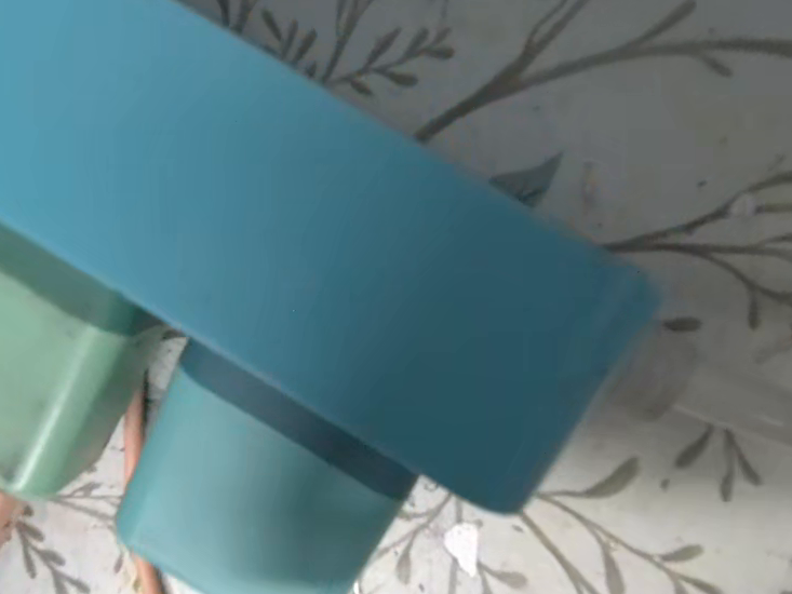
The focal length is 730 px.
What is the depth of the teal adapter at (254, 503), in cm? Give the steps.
Physical span: about 3.9 cm
Edges: (148, 439), (362, 569)
Span in pixels = sqrt((362 - 148)^2 + (569 - 439)^2) = 250 px
Depth = focal length * physical span / span in pixels = 730 * 3.9 / 250 = 11.4 cm
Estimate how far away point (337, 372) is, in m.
0.08
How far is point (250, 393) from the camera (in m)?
0.11
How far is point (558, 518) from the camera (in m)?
0.13
